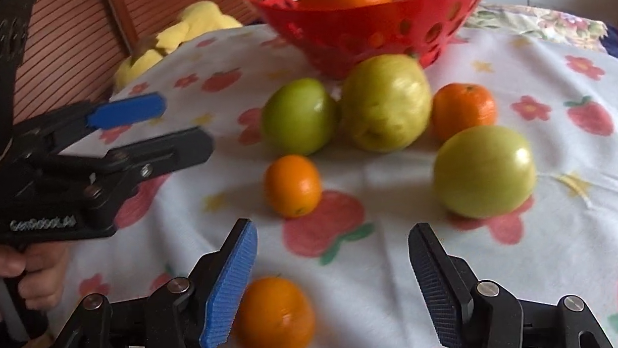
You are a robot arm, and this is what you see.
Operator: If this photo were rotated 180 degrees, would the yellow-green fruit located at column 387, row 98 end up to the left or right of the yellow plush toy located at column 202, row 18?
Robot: Left.
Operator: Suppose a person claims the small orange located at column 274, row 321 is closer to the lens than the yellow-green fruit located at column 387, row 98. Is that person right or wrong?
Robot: Right.
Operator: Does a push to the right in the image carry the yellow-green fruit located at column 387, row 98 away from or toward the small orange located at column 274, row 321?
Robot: Away from.
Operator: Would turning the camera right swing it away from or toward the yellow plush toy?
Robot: Away from.
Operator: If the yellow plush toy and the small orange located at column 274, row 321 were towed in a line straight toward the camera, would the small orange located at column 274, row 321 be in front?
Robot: Yes.
